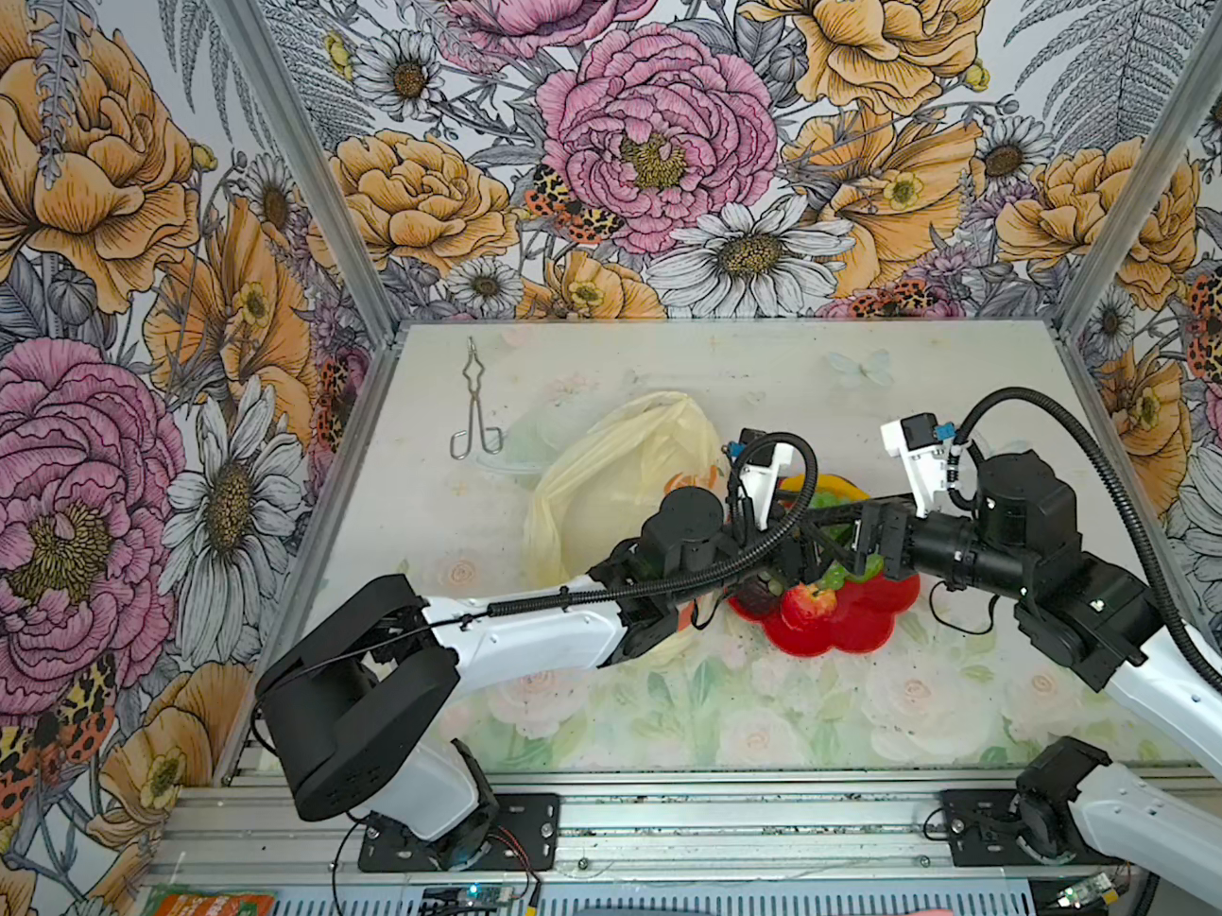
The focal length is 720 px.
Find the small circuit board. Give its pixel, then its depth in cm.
(448, 904), 73.6 cm
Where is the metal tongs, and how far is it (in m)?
(473, 371), 1.179 m
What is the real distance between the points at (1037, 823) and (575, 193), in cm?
95.8
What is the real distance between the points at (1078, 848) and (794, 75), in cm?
91.3
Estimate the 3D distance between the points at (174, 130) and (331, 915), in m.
0.828
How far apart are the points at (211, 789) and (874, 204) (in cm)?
114.7
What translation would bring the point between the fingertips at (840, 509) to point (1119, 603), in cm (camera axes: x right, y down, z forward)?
16.2, 3.2, -22.3
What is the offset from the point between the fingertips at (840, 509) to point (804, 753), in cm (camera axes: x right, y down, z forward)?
-3.0, 28.3, 5.4
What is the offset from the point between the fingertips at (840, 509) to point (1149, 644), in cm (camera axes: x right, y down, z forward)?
16.9, 5.3, -24.7
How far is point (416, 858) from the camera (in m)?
0.735
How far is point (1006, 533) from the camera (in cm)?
56.3
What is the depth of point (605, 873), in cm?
73.4
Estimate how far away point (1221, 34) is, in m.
0.883
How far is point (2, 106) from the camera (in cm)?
58.3
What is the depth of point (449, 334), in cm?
124.9
